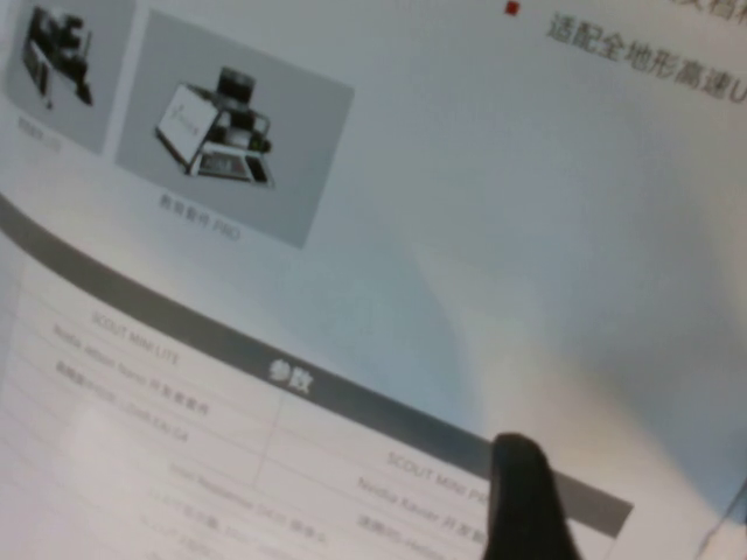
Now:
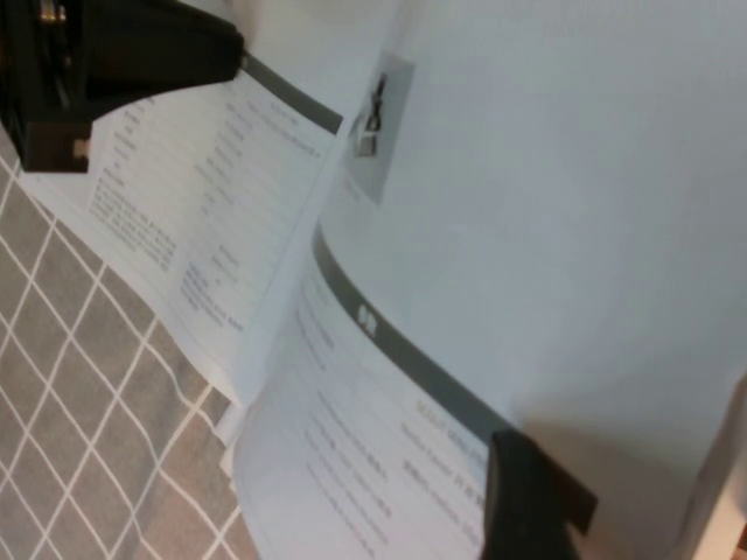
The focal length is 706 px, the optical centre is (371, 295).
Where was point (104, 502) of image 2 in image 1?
out of view
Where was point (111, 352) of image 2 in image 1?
out of view
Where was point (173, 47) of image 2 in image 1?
out of view
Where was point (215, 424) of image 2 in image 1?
out of view
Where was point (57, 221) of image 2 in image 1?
out of view
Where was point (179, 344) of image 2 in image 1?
out of view
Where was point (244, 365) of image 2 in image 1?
out of view
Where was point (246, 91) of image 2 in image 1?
out of view
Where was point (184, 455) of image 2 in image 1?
out of view
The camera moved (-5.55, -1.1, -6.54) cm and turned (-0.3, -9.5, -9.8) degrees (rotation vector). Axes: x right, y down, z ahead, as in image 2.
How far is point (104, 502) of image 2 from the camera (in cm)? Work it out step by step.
Match in image 1: out of view, so can't triangulate
Estimated depth: about 39.0 cm
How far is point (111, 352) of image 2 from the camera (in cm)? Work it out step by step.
Match in image 1: out of view, so can't triangulate
Estimated depth: about 37.7 cm
